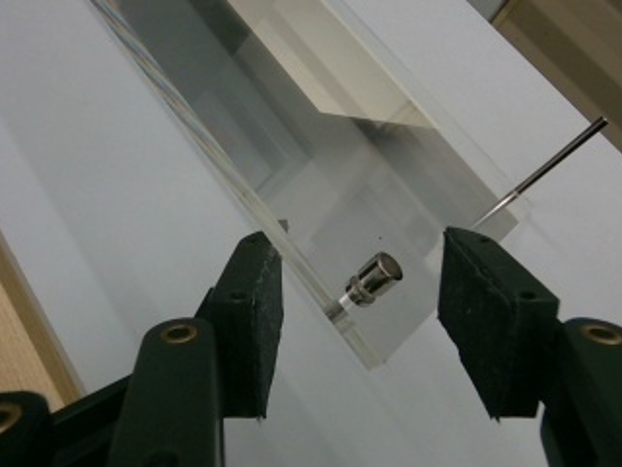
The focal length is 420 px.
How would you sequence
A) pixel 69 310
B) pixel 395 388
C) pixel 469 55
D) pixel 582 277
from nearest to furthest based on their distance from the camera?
pixel 69 310 < pixel 395 388 < pixel 582 277 < pixel 469 55

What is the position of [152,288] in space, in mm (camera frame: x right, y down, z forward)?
(-56, 20, 151)

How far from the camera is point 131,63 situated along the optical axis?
208 mm

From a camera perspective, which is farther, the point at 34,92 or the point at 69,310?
the point at 34,92

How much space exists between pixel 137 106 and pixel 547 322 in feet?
0.61

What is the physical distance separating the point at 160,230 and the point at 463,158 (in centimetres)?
20.9

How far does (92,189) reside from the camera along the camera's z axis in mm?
162

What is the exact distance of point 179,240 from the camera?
165mm

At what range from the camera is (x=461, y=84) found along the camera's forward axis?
0.35 m

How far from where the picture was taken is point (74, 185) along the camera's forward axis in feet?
0.53

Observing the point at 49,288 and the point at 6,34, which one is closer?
the point at 49,288

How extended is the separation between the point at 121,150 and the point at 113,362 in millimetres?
88

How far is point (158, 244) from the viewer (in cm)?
16.1

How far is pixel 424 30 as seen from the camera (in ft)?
1.24

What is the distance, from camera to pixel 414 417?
0.16 m

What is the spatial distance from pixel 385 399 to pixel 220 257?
0.08m

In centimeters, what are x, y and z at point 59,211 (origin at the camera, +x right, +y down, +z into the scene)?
(-8.9, -0.8, 15.3)

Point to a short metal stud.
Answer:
[372,279]
